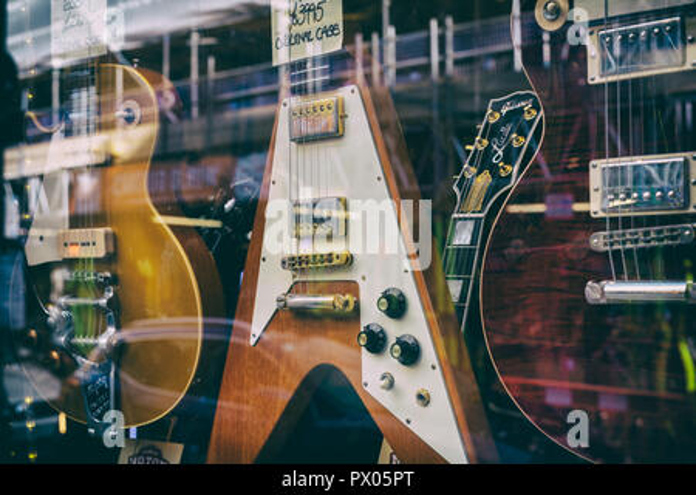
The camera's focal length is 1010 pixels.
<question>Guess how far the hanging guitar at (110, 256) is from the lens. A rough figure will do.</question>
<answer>4 ft</answer>
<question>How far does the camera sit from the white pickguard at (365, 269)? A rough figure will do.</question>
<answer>4 ft</answer>
